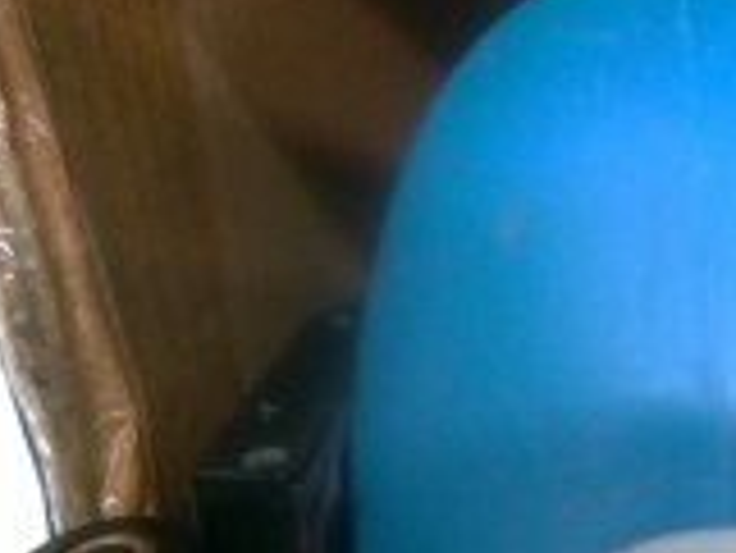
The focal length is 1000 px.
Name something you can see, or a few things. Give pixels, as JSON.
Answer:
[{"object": "brown box wall", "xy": [180, 98]}]

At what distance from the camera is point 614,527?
65 mm

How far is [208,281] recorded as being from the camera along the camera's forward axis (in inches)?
3.66

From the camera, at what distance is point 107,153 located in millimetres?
97

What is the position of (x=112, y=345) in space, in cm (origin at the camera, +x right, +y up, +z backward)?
(-2.0, -0.6, -8.8)

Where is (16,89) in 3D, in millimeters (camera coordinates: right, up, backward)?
(-27, 15, -86)

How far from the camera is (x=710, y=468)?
0.206 ft

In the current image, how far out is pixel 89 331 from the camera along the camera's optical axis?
9.2cm

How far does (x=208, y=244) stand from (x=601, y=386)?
5.0cm

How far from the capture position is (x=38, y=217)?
87 millimetres

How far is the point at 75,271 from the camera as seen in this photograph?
0.09m

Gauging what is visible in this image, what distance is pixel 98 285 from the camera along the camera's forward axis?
9.3cm

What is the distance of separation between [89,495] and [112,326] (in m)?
0.02
